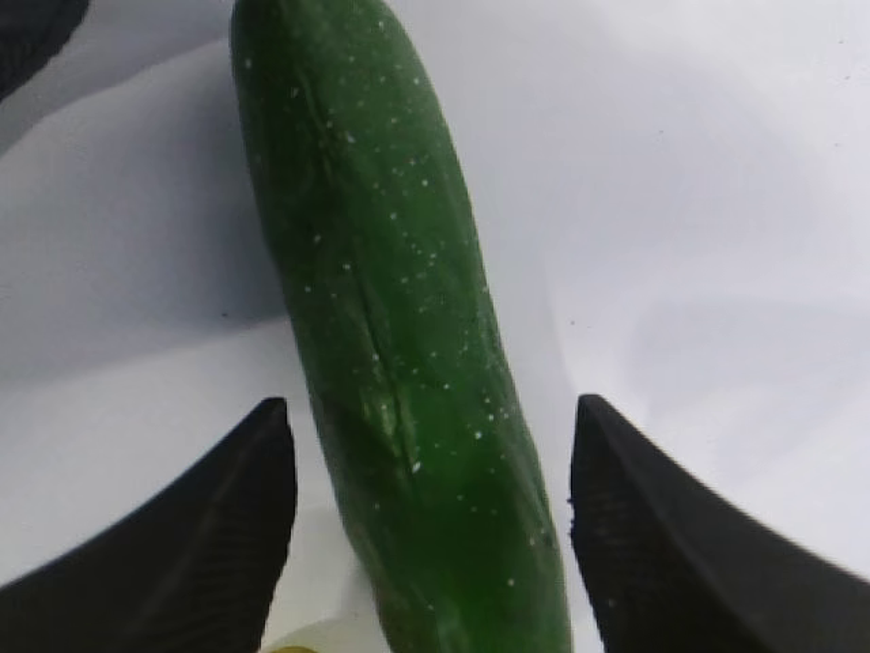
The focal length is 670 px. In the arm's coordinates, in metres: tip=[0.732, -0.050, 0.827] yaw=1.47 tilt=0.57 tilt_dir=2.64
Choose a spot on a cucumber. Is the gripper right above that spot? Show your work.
Cucumber: pixel (389, 339)
Where the gripper would land: (431, 441)
Offset right in the picture ≈ -0.009 m
Offset up in the picture ≈ 0.019 m
Picture right, in the arm's axes = (cos(yaw), sin(yaw)) = (cos(1.47), sin(1.47)) = (0.101, 0.995)
Picture up, in the arm's axes = (-sin(yaw), cos(yaw)) = (-0.995, 0.101)
Move = offset right × picture right + offset up × picture up = -0.009 × (0.101, 0.995) + 0.019 × (-0.995, 0.101) = (-0.020, -0.007) m
Target = tip + move = (0.732, -0.050) + (-0.020, -0.007) = (0.712, -0.057) m
Length of the move = √((-0.020)² + (-0.007)²) = 0.021 m
Lined up (within 0.02 m)? 0.021 ≥ 0.02, so no
